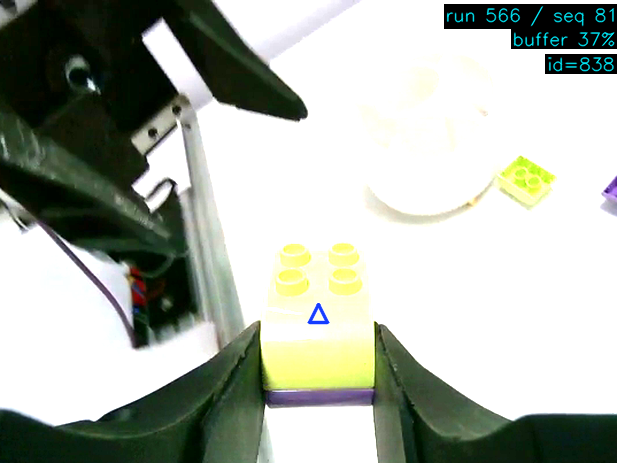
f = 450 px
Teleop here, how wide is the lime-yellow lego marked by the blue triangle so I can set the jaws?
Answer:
Side to side, the width of the lime-yellow lego marked by the blue triangle is about 33 mm.
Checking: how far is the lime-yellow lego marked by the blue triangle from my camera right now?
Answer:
Relative to the camera, the lime-yellow lego marked by the blue triangle sits at a depth of 133 mm.
